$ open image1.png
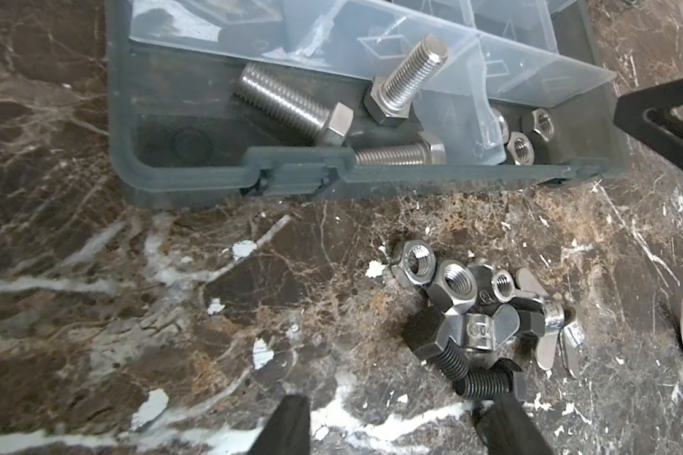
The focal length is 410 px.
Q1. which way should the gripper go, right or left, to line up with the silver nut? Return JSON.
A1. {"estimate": "right"}

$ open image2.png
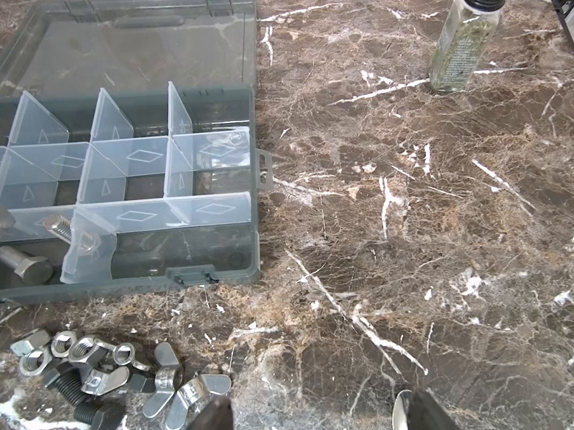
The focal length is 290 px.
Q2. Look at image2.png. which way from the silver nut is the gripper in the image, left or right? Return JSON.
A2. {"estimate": "right"}

